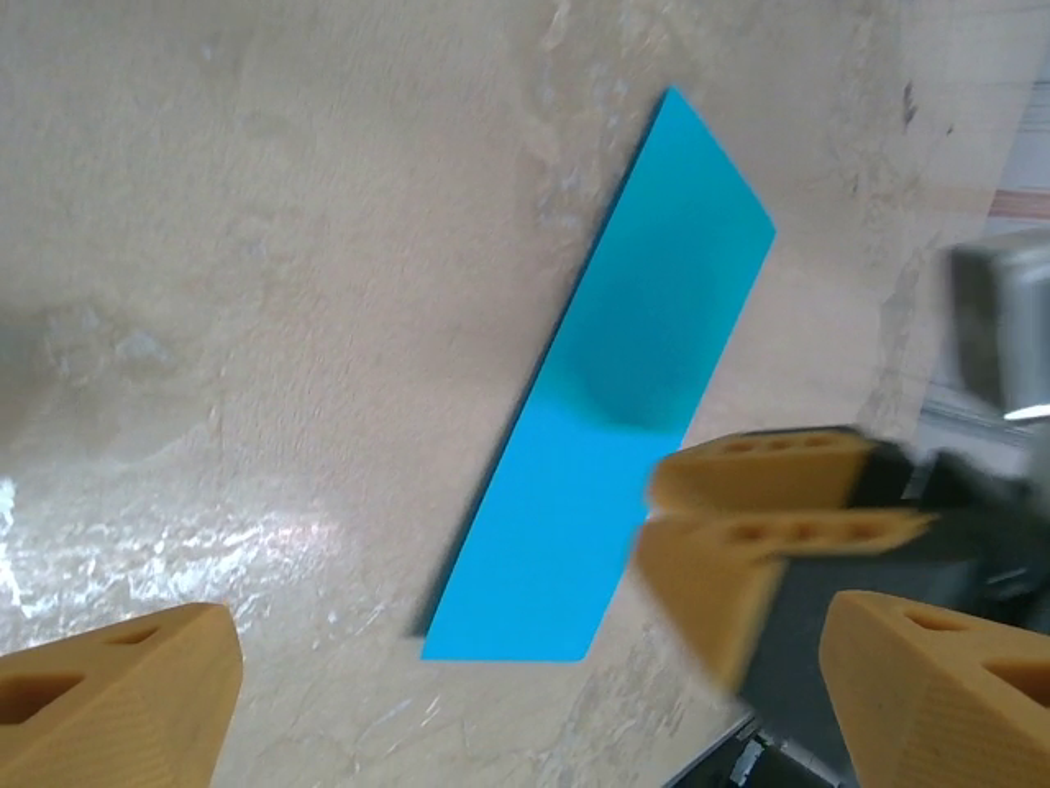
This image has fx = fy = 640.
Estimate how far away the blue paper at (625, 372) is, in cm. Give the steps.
True span ≈ 20.6 cm
Edge pixels: (496, 659), (724, 153)
Apparent span = √((724 − 496)² + (659 − 153)²) = 555 px
Depth = focal length × true span ÷ apparent span = 640 × 20.6 ÷ 555 = 23.8 cm
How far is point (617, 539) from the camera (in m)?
0.27
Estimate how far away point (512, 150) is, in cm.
16.9
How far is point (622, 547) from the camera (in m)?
0.27
